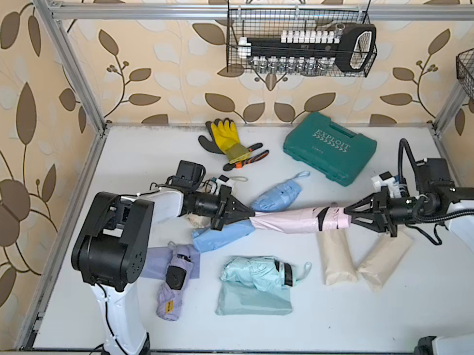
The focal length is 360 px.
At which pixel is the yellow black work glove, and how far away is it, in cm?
(223, 138), 115.9 cm
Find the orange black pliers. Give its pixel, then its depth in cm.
(229, 166), 110.6 cm
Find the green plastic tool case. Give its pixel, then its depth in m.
(314, 141), 1.125 m
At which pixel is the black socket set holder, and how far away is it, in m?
(349, 47), 0.853 m
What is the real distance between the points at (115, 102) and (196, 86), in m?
0.288
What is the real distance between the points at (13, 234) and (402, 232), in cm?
96.7
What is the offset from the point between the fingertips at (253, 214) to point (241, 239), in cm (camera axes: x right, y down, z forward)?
-3.2, 7.8, 5.9
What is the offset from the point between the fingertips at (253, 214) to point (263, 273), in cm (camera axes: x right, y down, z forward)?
2.2, 13.5, -4.4
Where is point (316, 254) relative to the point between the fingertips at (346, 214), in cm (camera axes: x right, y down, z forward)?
-4.9, 12.3, 11.2
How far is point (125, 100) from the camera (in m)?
1.194
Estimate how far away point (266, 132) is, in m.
1.220
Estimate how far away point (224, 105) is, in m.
1.199
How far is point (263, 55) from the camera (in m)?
0.870
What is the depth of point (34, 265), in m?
0.896
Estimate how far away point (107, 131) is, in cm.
124.9
